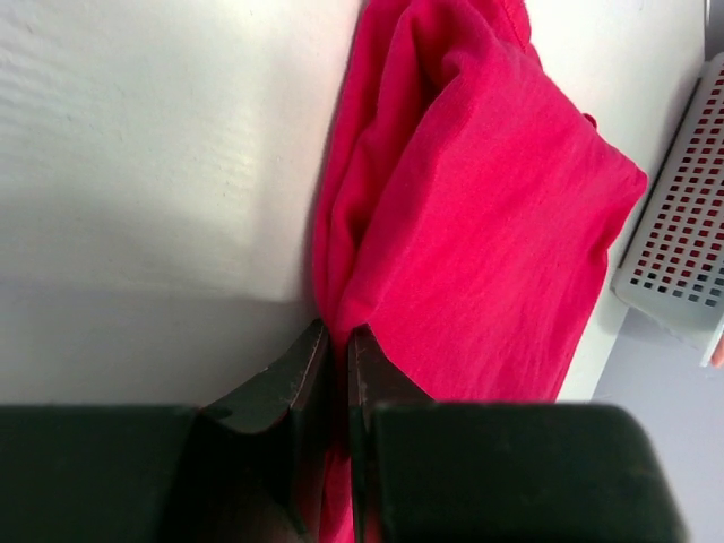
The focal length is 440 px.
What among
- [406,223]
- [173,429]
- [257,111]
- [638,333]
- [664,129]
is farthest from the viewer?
[638,333]

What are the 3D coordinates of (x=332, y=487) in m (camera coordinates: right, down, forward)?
(-0.008, 0.061, 0.128)

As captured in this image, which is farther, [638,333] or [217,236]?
[638,333]

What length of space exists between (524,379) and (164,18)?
23.9cm

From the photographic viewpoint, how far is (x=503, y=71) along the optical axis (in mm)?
140

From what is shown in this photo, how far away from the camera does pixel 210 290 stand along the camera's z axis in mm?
113

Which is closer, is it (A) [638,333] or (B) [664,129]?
(B) [664,129]

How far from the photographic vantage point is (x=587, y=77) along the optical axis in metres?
0.254

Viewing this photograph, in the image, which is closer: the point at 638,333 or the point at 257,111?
the point at 257,111

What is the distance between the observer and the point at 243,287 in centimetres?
12.0

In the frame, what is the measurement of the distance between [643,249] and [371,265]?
45.3 centimetres

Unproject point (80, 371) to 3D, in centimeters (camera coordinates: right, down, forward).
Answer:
(-6.0, 2.0, 9.5)

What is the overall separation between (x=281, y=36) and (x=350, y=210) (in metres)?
0.049

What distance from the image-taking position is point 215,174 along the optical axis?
4.08 inches

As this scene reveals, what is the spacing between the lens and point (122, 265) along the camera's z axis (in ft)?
0.310

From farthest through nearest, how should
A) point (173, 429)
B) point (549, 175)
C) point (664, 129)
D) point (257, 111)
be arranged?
point (664, 129)
point (549, 175)
point (257, 111)
point (173, 429)

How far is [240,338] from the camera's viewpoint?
12.6 centimetres

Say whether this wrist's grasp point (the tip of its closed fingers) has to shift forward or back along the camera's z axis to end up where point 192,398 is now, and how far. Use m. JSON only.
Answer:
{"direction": "back", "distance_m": 0.029}

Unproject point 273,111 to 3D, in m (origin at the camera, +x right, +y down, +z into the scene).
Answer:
(-0.021, -0.041, 0.109)

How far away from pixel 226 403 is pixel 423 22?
0.116 meters

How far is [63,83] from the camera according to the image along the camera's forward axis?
3.02 inches

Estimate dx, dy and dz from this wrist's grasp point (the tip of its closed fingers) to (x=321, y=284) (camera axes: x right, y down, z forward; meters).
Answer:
(-0.005, -0.015, -0.015)

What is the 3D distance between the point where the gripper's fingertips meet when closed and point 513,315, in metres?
0.113

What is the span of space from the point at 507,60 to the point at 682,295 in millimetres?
411

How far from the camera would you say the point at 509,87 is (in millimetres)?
147

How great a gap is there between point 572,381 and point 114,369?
538 mm

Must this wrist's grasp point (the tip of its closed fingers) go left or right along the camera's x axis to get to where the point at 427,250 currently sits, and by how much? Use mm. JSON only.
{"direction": "right", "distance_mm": 30}
